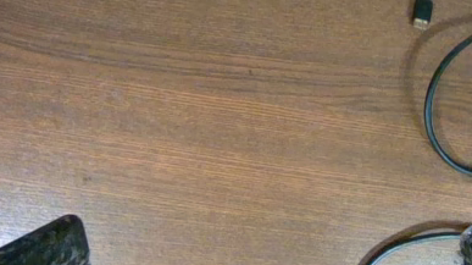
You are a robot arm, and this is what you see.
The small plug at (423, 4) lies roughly 309 millimeters from the fingertips.
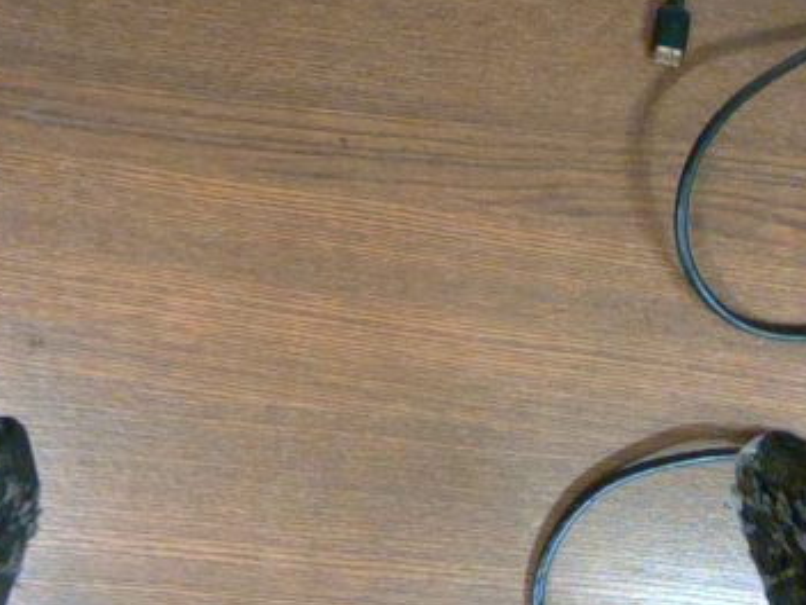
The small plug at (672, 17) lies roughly 307 millimeters from the fingertips.
